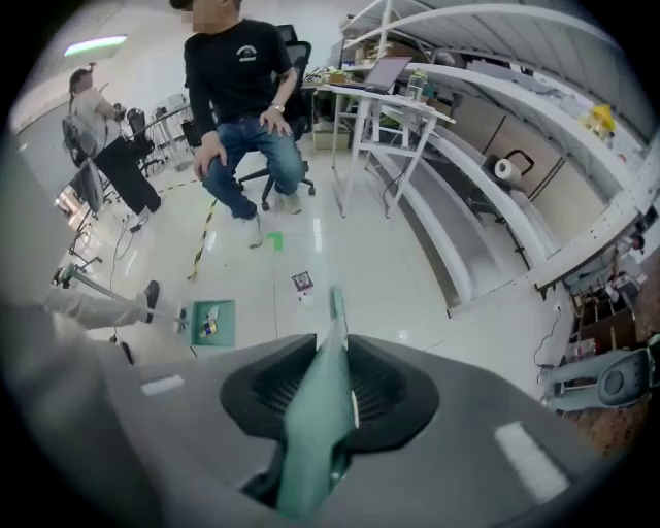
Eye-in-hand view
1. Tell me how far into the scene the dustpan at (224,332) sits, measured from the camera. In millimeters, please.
Somewhere near 638 millimeters.
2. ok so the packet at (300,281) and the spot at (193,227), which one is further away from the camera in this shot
The spot at (193,227) is further.
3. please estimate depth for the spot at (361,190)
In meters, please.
The camera is 1.286 meters from the spot at (361,190).
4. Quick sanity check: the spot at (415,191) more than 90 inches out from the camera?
No.
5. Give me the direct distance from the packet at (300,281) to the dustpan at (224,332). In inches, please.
About 18.7 inches, straight-line.
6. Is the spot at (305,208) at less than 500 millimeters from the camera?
No.
